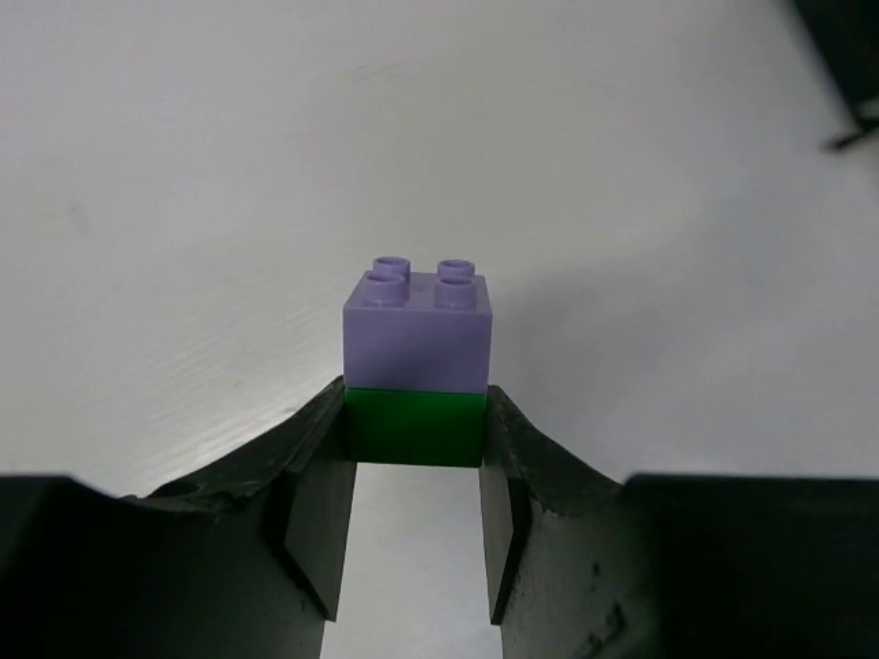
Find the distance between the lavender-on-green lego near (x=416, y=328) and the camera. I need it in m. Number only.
0.116
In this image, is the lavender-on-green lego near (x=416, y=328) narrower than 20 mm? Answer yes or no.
No
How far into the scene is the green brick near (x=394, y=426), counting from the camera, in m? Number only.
0.124
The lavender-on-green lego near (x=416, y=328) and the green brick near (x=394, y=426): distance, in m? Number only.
0.024
